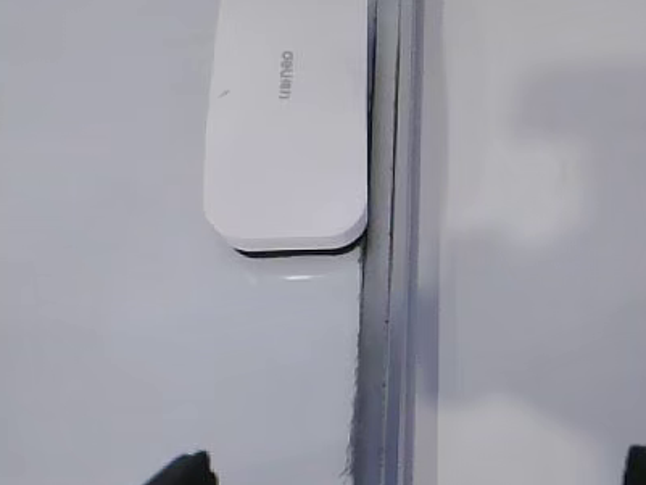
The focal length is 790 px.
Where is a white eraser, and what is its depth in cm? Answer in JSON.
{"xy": [285, 128], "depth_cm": 31.3}
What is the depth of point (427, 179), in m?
0.34
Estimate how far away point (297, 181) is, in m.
0.30
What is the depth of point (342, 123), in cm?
31.4
